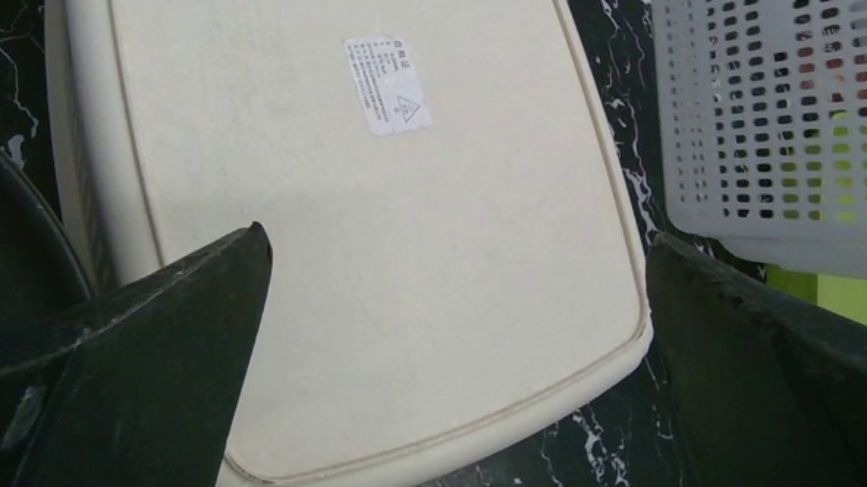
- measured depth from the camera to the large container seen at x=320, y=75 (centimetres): 27.2
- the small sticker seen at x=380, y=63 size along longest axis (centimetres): 4.7
